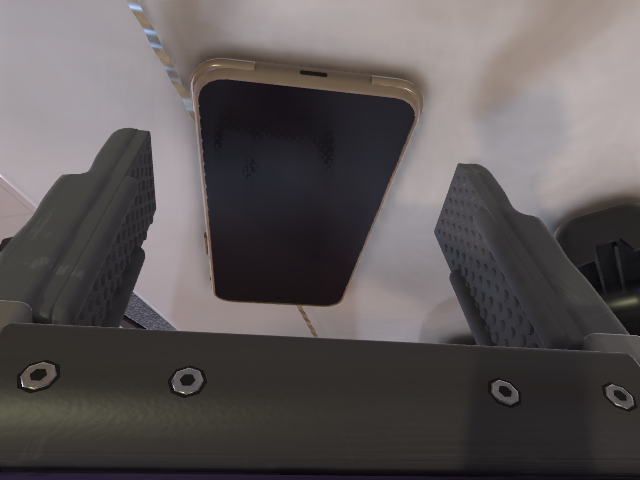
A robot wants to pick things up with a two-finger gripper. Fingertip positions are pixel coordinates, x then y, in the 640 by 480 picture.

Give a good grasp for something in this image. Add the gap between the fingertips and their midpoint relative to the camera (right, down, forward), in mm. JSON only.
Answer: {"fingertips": [[194, 207], [381, 222]], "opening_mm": 90, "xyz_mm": [-14, -12, 225]}

